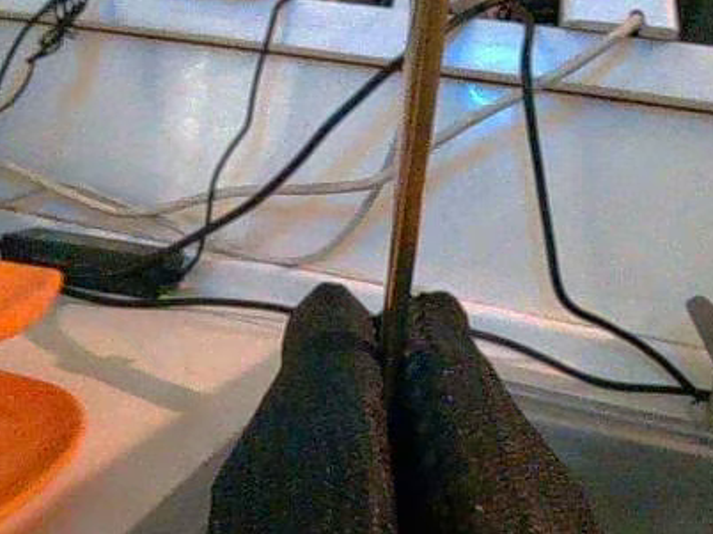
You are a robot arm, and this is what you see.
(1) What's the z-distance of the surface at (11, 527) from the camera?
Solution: 8.7 in or so.
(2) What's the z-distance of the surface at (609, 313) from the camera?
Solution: 20.2 in or so.
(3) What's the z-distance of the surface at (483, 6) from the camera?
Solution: 19.2 in or so.
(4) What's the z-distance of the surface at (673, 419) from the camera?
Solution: 17.8 in or so.
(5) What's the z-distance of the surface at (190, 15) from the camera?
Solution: 21.1 in or so.
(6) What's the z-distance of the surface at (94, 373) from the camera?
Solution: 14.7 in or so.
